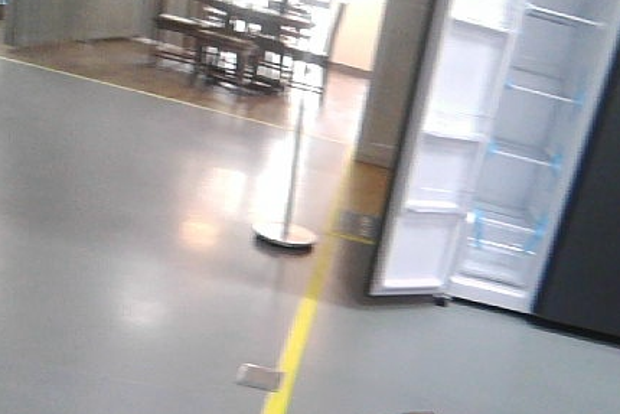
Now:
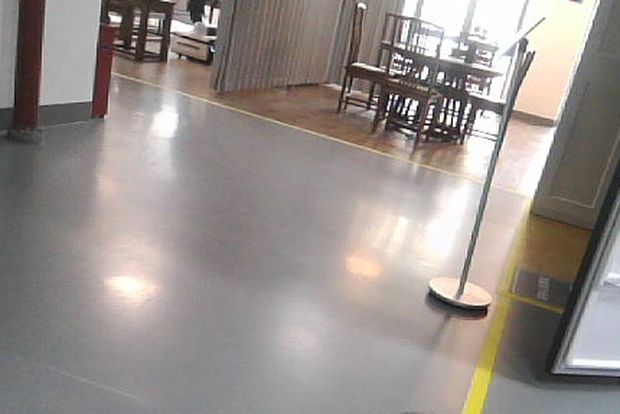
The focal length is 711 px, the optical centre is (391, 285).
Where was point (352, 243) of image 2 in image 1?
[177, 194]
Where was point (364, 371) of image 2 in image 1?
[193, 308]
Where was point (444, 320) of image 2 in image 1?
[272, 260]
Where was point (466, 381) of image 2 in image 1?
[295, 310]
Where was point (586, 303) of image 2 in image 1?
[392, 230]
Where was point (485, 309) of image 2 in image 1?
[310, 247]
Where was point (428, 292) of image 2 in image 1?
[255, 235]
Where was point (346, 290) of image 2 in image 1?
[172, 239]
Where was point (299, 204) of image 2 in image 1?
[116, 160]
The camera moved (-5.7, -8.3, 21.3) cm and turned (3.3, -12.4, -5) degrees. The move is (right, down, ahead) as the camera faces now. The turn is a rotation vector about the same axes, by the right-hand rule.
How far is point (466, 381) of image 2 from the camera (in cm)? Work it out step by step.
In image 1: (295, 310)
Lens distortion: small
Without the rotation = (295, 310) rotated by (-3.3, 12.4, 5) degrees = (446, 349)
Parallax in y = 349 - 381 = -32 px
Pixels from centre = 349 - 285 = 64 px
Depth = (focal length · move down - pixels from centre · move ahead) / parallax = (711 · (-8.3) - 64 · 21.3) / (-32) = (-5901.3 - 1363.2) / (-32) = -7264.5 / (-32) = 227.0 cm
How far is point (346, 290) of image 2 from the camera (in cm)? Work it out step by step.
In image 1: (172, 239)
Lens distortion: small
Without the rotation = (172, 239) rotated by (-3.3, 12.4, 5) degrees = (335, 270)
Parallax in y = 270 - 290 = -20 px
Pixels from centre = 270 - 285 = -15 px
Depth = (focal length · move down - pixels from centre · move ahead) / parallax = (711 · (-8.3) - (-15) · 21.3) / (-20) = (-5901.3 - (-319.5)) / (-20) = -5581.8 / (-20) = 279.1 cm
